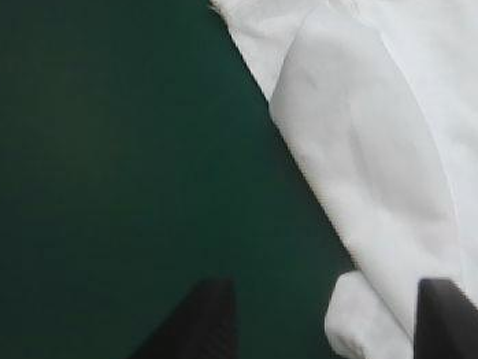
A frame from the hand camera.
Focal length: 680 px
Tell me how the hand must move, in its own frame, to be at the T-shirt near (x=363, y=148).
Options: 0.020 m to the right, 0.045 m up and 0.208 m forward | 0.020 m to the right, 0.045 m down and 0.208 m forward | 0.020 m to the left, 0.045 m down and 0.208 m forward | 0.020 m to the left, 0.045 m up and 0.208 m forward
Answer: 0.020 m to the right, 0.045 m down and 0.208 m forward
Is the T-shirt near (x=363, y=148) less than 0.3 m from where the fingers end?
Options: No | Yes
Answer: Yes
